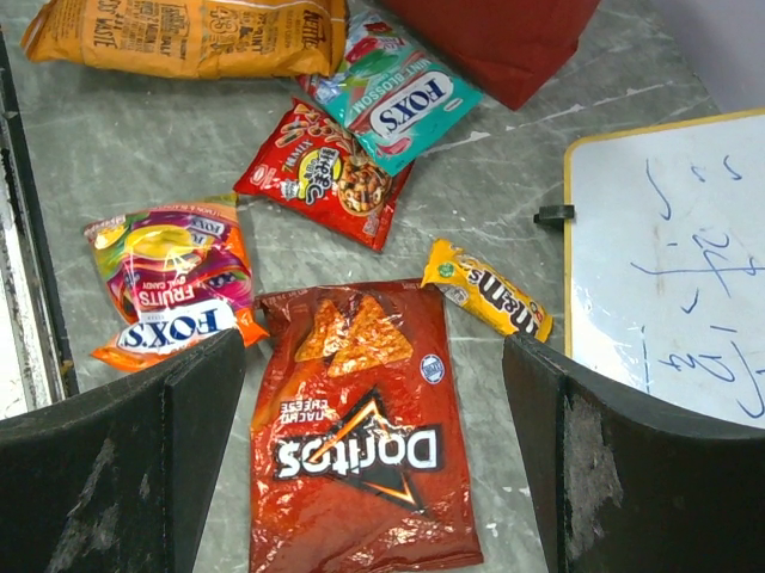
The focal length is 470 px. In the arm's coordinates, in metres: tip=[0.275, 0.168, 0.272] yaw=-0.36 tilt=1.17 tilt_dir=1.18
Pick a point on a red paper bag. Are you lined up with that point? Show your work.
Red paper bag: pixel (508, 44)
Where the gripper would land if it went straight down: (360, 388)
Error right in the picture ≈ 0.125 m
Error up in the picture ≈ 0.303 m
Picture right, in the arm's axes = (cos(yaw), sin(yaw)) = (cos(-0.36), sin(-0.36)) = (0.936, -0.352)
Picture up, in the arm's axes = (-sin(yaw), cos(yaw)) = (0.352, 0.936)
Move = error right × picture right + error up × picture up = 0.125 × (0.936, -0.352) + 0.303 × (0.352, 0.936) = (0.224, 0.240) m
Goal = tip + move = (0.275, 0.168) + (0.224, 0.240) = (0.499, 0.408) m
Length of the move = √(0.224² + 0.240²) = 0.328 m
Lined up (within 0.02 m)? 0.328 ≥ 0.02, so no
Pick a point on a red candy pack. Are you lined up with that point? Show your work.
Red candy pack: pixel (312, 167)
Where the gripper would land if it went straight down: (360, 388)
Error right in the picture ≈ -0.048 m
Error up in the picture ≈ 0.192 m
Picture right, in the arm's axes = (cos(yaw), sin(yaw)) = (cos(-0.36), sin(-0.36)) = (0.936, -0.352)
Picture up, in the arm's axes = (-sin(yaw), cos(yaw)) = (0.352, 0.936)
Move = error right × picture right + error up × picture up = -0.048 × (0.936, -0.352) + 0.192 × (0.352, 0.936) = (0.023, 0.197) m
Goal = tip + move = (0.275, 0.168) + (0.023, 0.197) = (0.298, 0.365) m
Length of the move = √(0.023² + 0.197²) = 0.198 m
Lined up (within 0.02 m)? 0.198 ≥ 0.02, so no
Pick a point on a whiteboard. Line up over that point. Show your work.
Whiteboard: pixel (665, 238)
Where the gripper would land if it went straight down: (360, 388)
Error right in the picture ≈ 0.253 m
Error up in the picture ≈ 0.124 m
Picture right, in the arm's axes = (cos(yaw), sin(yaw)) = (cos(-0.36), sin(-0.36)) = (0.936, -0.352)
Picture up, in the arm's axes = (-sin(yaw), cos(yaw)) = (0.352, 0.936)
Move = error right × picture right + error up × picture up = 0.253 × (0.936, -0.352) + 0.124 × (0.352, 0.936) = (0.280, 0.027) m
Goal = tip + move = (0.275, 0.168) + (0.280, 0.027) = (0.555, 0.195) m
Length of the move = √(0.280² + 0.027²) = 0.281 m
Lined up before the move (within 0.02 m)? 0.281 ≥ 0.02, so no
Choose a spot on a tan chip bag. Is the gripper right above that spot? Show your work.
Tan chip bag: pixel (169, 38)
Where the gripper would land if it went straight down: (360, 388)
Error right in the picture ≈ -0.188 m
Error up in the picture ≈ 0.316 m
Picture right, in the arm's axes = (cos(yaw), sin(yaw)) = (cos(-0.36), sin(-0.36)) = (0.936, -0.352)
Picture up, in the arm's axes = (-sin(yaw), cos(yaw)) = (0.352, 0.936)
Move = error right × picture right + error up × picture up = -0.188 × (0.936, -0.352) + 0.316 × (0.352, 0.936) = (-0.065, 0.362) m
Goal = tip + move = (0.275, 0.168) + (-0.065, 0.362) = (0.210, 0.530) m
Length of the move = √((-0.065)² + 0.362²) = 0.368 m
Lined up (within 0.02 m)? 0.368 ≥ 0.02, so no
